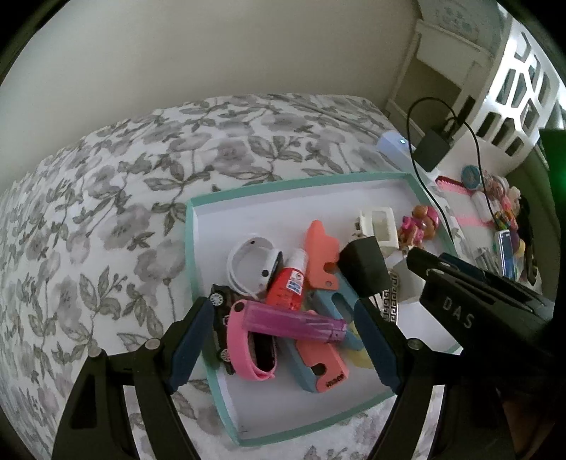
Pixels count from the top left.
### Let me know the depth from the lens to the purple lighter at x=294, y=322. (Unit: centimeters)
Approximately 14.1 cm.

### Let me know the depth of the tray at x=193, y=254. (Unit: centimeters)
Approximately 18.8 cm.

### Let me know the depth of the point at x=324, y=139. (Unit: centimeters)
Approximately 31.0 cm.

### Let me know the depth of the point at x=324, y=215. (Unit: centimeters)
Approximately 24.1 cm.

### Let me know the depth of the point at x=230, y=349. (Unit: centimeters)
Approximately 13.3 cm.

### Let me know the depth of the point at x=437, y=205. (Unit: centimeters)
Approximately 25.6 cm.

